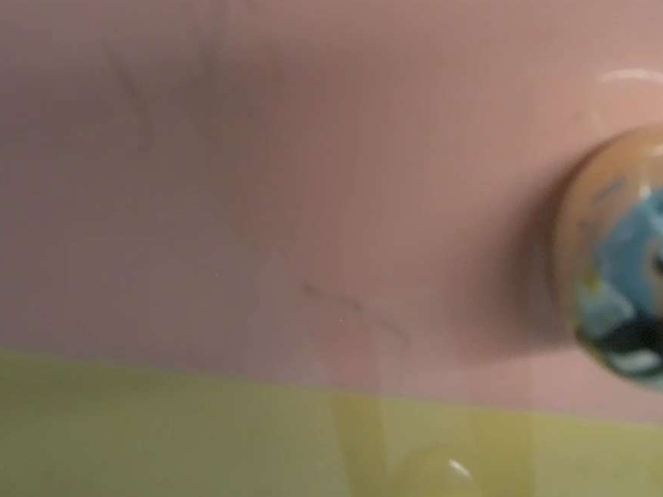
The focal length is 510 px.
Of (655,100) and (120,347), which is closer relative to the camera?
(655,100)

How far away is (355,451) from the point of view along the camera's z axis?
0.08m

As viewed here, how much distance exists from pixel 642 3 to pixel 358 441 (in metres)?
0.07

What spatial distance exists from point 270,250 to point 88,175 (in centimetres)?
1.7

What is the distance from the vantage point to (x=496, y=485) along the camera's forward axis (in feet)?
0.27

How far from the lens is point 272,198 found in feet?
0.17

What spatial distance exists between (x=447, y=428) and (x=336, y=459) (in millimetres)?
18

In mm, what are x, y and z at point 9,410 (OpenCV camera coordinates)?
(-39, 19, 75)

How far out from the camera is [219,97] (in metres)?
0.05

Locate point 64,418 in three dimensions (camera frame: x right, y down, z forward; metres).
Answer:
(-0.033, 0.021, 0.076)

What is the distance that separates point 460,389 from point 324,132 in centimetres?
4.0

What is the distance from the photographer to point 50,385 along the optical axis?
7.2cm

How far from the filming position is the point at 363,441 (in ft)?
0.26

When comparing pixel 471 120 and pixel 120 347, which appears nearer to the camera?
pixel 471 120

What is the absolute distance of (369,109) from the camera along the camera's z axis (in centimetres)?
4.6

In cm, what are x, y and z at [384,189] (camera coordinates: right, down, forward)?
(0.5, -0.5, 4.9)

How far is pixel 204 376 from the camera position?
0.230 ft

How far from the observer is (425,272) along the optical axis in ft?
0.18
